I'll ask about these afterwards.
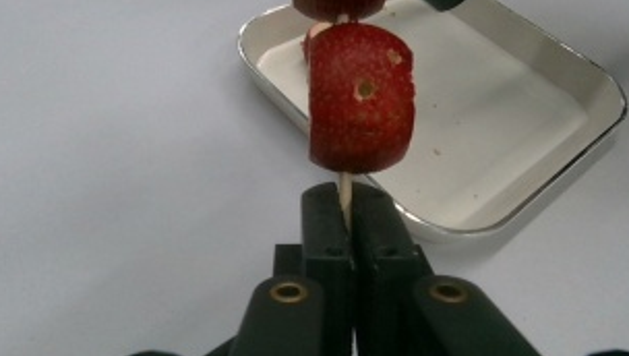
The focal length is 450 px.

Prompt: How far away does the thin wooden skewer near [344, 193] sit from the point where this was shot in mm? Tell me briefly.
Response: About 97 mm from the camera.

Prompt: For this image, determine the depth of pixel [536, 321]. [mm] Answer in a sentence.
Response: It's roughly 165 mm from the lens.

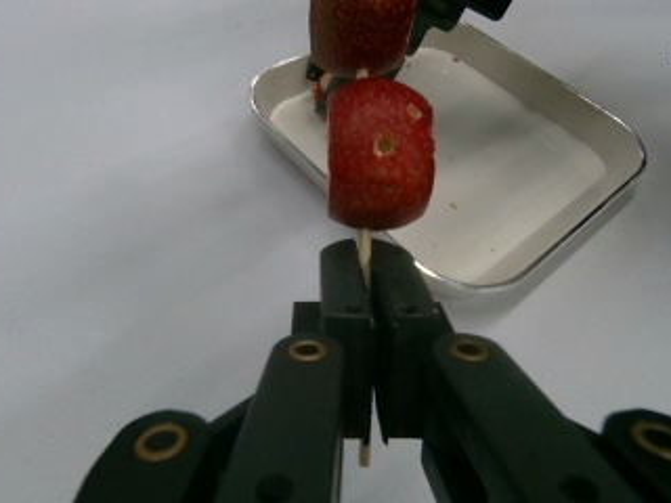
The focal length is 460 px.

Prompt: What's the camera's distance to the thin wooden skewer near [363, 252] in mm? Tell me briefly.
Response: 97 mm or so.

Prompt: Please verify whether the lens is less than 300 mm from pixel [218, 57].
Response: Yes.

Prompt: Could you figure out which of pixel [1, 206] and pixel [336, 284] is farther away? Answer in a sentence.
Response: Pixel [1, 206], it's more distant.

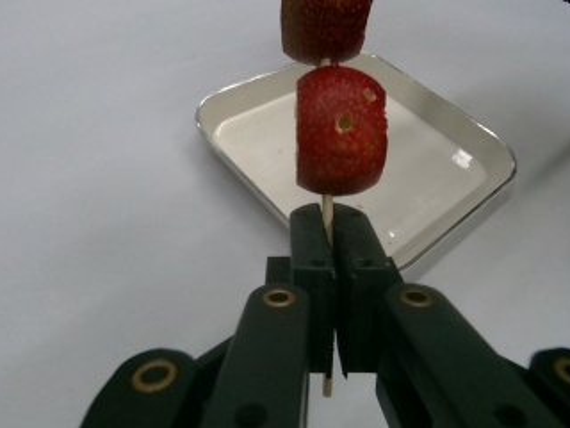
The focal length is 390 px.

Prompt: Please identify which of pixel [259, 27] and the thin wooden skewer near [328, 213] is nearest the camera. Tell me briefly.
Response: Closer: the thin wooden skewer near [328, 213]

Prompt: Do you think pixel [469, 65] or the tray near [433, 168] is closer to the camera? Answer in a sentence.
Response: The tray near [433, 168] is closer to the camera.

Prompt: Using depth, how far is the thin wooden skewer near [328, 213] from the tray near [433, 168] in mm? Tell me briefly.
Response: Somewhere around 165 mm.

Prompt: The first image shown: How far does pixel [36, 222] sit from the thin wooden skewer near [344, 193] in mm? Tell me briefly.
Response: approx 130 mm

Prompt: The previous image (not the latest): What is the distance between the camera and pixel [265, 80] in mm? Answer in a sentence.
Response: The depth is 216 mm.

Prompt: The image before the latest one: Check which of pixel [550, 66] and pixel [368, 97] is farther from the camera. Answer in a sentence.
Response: Pixel [550, 66] is the more distant one.

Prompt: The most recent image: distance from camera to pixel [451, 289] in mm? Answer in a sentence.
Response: It's 189 mm away.

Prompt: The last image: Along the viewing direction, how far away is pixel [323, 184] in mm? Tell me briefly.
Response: 88 mm, roughly.

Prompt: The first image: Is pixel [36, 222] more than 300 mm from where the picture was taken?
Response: No.

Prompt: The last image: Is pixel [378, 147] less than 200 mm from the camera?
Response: Yes.

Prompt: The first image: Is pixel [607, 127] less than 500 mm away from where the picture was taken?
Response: Yes.

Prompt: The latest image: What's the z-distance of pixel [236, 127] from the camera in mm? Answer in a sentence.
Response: It's roughly 240 mm from the lens.

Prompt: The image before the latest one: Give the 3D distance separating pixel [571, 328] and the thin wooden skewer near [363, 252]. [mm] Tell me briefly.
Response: Looks like 122 mm.

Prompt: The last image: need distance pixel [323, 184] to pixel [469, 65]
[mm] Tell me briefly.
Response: Looks like 305 mm.

